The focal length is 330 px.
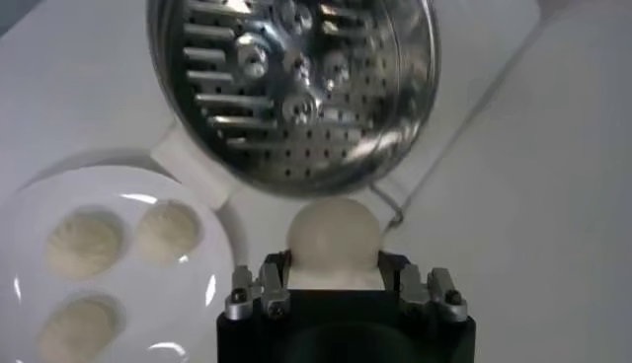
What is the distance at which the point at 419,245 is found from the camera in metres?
0.646

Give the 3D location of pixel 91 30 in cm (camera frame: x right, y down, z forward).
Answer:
(-29.6, -20.1, 42.1)

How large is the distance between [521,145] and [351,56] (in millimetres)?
524

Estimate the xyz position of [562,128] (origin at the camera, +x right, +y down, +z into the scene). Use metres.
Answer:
(0.576, -0.134, 0.771)

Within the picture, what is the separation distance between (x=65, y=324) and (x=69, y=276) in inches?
2.55

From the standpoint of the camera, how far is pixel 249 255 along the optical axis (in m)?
0.523

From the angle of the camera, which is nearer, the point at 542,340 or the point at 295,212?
the point at 295,212

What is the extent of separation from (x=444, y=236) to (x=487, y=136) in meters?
0.229

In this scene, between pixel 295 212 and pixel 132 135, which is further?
pixel 295 212

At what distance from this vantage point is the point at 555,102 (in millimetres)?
753

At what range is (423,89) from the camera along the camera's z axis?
15.36 inches

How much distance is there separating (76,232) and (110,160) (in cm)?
10.5

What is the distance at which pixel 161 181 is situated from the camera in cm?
45.9

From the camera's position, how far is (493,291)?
73.5cm

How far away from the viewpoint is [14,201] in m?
0.403

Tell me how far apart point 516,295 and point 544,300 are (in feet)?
0.337

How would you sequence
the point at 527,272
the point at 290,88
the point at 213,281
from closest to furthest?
the point at 290,88, the point at 213,281, the point at 527,272

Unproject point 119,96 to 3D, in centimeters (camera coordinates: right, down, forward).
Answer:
(-26.9, -12.0, 43.8)

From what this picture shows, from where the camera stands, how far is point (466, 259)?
2.285ft

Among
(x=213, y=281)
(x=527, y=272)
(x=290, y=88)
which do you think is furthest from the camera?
(x=527, y=272)

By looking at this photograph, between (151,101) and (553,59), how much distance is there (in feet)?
2.735

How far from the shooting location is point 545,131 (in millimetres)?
750
